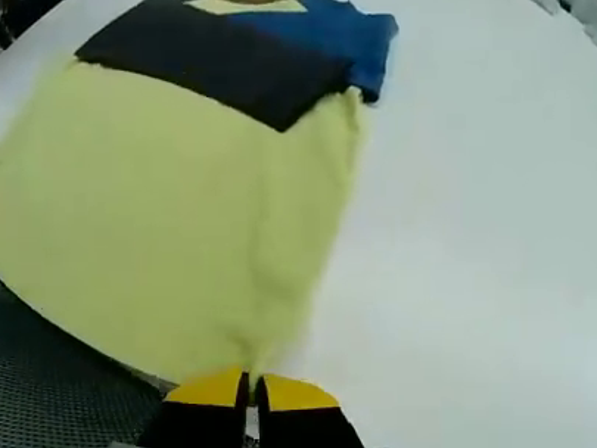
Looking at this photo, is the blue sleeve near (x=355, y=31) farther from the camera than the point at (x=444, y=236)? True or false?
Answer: true
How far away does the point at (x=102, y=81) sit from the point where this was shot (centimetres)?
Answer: Around 24.2 centimetres.
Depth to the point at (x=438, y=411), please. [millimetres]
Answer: It's 137 millimetres away.
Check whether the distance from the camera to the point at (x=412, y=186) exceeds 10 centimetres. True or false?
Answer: true
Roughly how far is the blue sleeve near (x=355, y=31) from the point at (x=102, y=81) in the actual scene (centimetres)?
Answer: Around 26.1 centimetres.
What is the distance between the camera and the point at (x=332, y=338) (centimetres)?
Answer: Maybe 15.5 centimetres.
